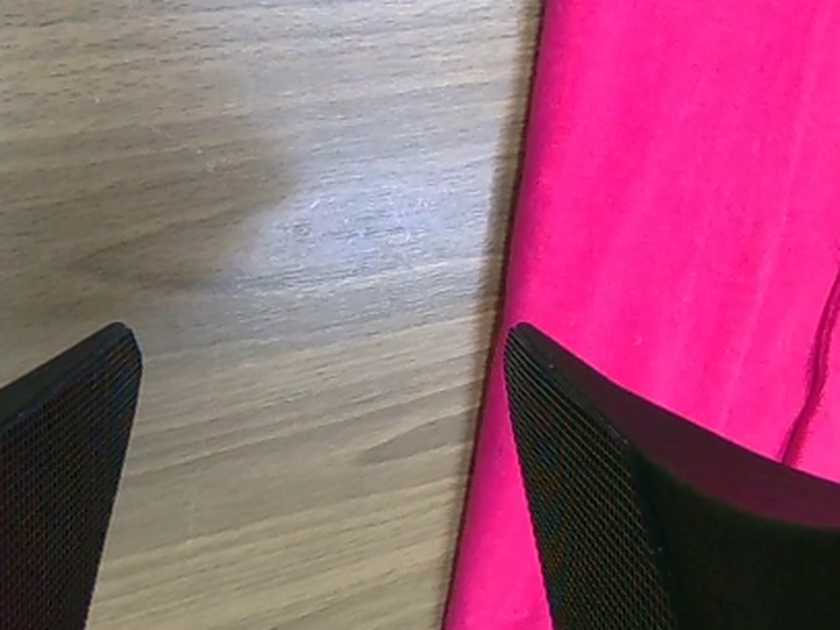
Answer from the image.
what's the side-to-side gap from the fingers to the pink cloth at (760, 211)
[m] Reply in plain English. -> For the fingers to line up with the pink cloth at (760, 211), the hand should shift 0.139 metres to the right.
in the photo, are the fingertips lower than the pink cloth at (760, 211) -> Yes.
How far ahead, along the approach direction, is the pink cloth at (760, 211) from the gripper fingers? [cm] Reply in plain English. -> Ignoring sideways offset, the pink cloth at (760, 211) is ahead of the fingertips along the gripper's pointing direction by 9.0 centimetres.
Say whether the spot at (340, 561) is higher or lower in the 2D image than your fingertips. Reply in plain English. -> The spot at (340, 561) is lower in the 2D image.
